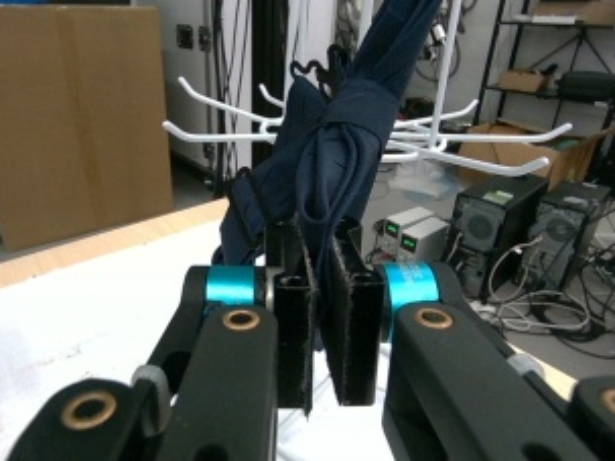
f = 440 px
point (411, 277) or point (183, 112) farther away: point (183, 112)
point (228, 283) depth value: 3.3in
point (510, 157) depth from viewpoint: 100.0in
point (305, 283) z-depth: 3.4in
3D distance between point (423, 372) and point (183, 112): 95.9in
